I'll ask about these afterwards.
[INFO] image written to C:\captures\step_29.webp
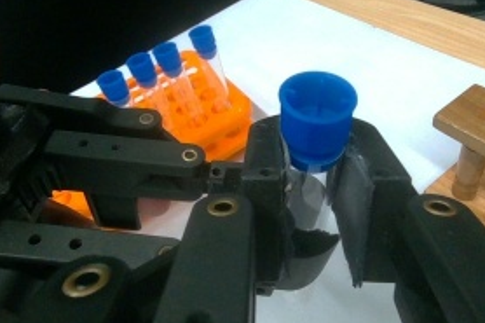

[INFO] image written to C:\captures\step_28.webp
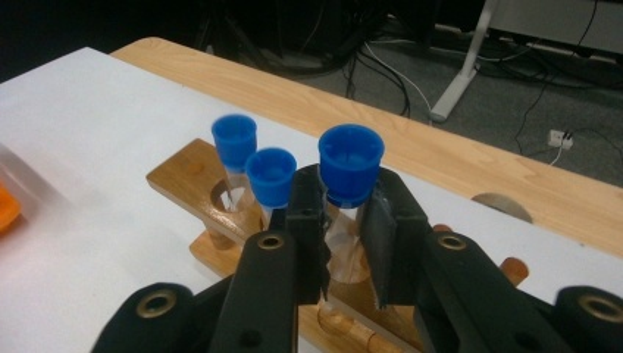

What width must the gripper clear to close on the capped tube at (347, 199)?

1.3 cm.

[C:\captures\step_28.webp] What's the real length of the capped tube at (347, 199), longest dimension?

1.9 cm.

